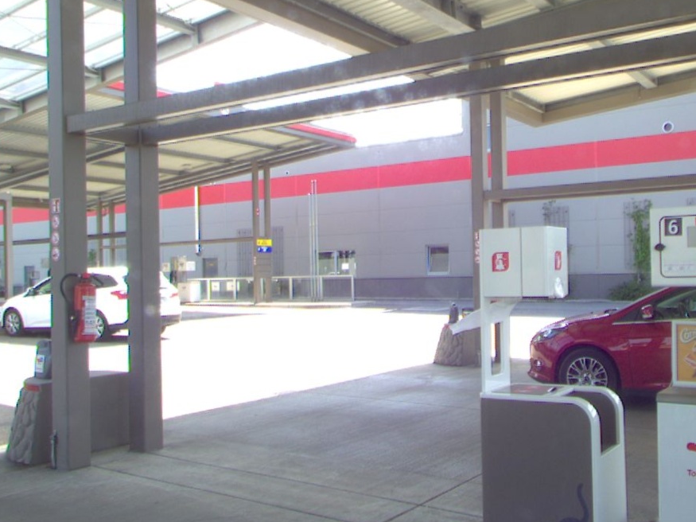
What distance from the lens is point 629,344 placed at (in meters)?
7.97

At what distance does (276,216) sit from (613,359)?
33.1m

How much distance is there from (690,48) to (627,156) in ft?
90.5

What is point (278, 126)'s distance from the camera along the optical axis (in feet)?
19.0

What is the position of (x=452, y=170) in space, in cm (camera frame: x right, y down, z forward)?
(471, -383, 3442)

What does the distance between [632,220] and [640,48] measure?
89.6ft

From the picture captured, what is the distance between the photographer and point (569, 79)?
4.47 metres

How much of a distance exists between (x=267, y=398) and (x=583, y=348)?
11.9ft

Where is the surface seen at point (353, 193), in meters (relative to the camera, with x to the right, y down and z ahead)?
(0.31, -3.09, 37.61)

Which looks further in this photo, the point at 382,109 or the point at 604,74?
the point at 382,109

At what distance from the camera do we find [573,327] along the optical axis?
8370 mm

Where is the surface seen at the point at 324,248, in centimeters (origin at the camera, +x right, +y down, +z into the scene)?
(-108, -57, 3857)

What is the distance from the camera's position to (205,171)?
111 ft

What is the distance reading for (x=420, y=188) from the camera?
3543cm

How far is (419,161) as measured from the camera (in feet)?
116

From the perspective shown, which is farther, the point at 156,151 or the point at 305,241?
the point at 305,241

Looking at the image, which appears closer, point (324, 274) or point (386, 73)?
point (386, 73)

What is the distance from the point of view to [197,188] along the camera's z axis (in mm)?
43631

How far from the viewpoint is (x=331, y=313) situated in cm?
2591

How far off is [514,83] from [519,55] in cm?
65

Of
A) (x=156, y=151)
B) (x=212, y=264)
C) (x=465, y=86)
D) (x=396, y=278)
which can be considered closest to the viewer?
(x=465, y=86)

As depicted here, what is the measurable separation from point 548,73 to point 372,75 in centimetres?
103

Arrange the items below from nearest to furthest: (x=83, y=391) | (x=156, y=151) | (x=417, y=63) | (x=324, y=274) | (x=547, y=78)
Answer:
(x=417, y=63) → (x=547, y=78) → (x=83, y=391) → (x=156, y=151) → (x=324, y=274)
